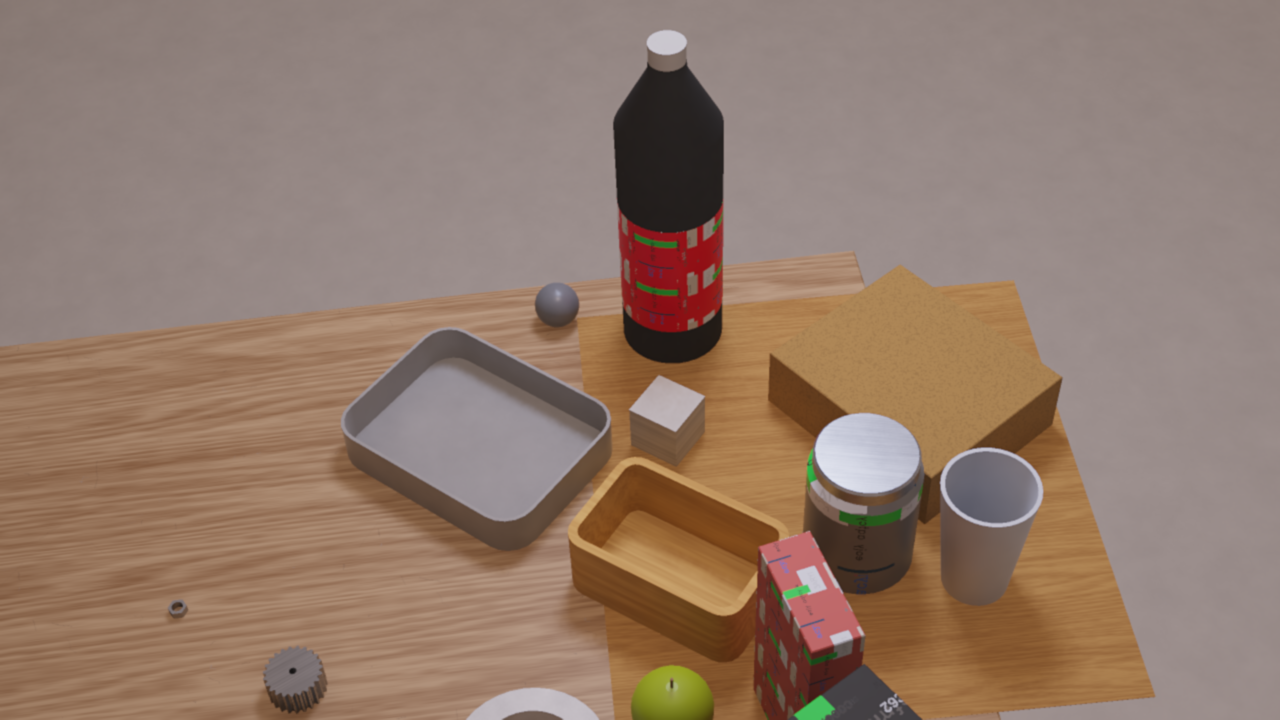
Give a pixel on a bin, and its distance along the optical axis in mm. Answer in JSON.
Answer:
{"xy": [675, 550], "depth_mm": 1378}

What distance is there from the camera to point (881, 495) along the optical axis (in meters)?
1.258

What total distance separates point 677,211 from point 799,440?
0.730 ft

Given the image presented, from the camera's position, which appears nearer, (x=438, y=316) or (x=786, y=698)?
(x=786, y=698)

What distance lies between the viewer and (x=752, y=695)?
128.9 cm

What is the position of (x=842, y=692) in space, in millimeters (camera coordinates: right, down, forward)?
(122, 200, 1050)

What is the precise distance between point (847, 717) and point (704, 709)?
0.694 feet

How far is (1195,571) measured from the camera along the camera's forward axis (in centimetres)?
222.5

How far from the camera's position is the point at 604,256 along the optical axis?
265.2 cm

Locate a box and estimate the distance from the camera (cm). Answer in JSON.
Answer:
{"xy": [800, 628], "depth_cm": 111.8}

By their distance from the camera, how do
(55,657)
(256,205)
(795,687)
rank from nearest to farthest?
(795,687) → (55,657) → (256,205)

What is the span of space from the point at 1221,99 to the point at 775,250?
82.2 centimetres

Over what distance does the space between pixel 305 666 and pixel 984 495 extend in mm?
525

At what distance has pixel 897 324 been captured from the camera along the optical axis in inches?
57.48

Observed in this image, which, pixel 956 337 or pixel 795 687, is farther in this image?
pixel 956 337

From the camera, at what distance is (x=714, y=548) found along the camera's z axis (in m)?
1.378

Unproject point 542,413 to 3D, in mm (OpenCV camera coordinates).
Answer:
(-83, 45, 1480)

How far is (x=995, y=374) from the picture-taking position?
141.8 cm

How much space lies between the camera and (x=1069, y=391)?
8.002 feet
